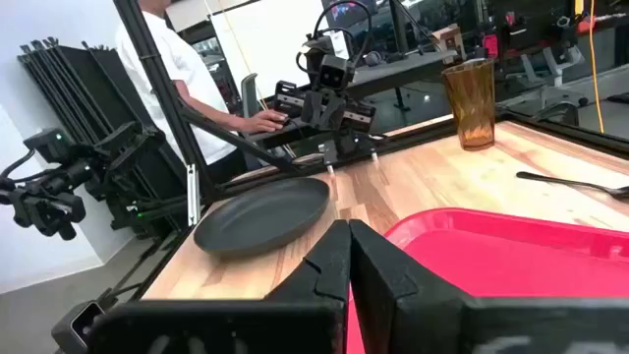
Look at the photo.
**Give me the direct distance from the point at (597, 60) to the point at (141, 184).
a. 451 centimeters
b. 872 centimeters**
a

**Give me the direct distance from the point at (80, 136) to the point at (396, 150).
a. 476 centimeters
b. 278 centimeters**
b

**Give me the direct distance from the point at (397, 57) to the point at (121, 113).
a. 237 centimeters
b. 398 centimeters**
a

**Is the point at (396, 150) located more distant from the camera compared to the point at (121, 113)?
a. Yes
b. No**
b

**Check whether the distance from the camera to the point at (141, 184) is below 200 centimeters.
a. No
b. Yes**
a

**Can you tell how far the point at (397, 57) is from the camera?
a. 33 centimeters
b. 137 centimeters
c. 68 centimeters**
b

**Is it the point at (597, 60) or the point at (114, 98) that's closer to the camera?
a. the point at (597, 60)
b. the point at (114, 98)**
b

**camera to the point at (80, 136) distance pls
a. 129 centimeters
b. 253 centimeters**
b

